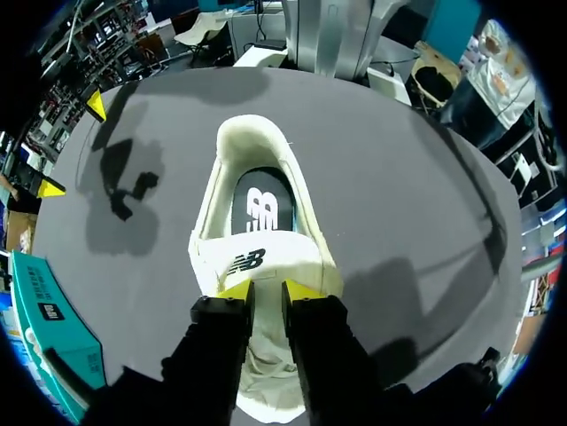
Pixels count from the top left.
(1) Estimate depth: the surface at 425,184. Roughly is fine.
Solution: About 22 cm
(2) What margin of depth does the surface at 268,59 have over the surface at 373,343? Roughly is fine.
Solution: About 49 cm
(3) Which is closest to the camera between the surface at 337,169 and the surface at 356,96?
Solution: The surface at 337,169
(4) how far away is the surface at 217,86 from the camera in this shot
Roughly is fine.
Solution: About 29 cm
(5) distance from camera to the surface at 193,279? Roughly is fine.
Solution: About 19 cm
